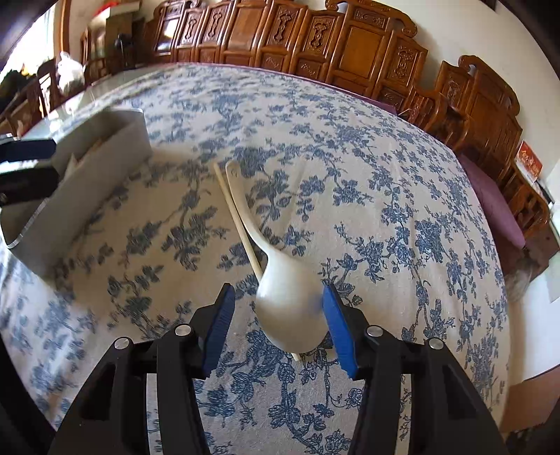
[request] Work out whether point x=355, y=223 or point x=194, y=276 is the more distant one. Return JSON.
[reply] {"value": "point x=355, y=223"}
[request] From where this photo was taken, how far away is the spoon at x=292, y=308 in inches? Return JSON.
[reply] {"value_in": 4.6}
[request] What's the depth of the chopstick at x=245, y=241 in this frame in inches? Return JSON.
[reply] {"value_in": 6.4}
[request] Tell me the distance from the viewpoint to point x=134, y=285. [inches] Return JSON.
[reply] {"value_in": 5.1}
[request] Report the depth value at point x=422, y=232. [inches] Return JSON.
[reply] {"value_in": 8.2}
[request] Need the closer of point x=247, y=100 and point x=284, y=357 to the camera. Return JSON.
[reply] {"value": "point x=284, y=357"}
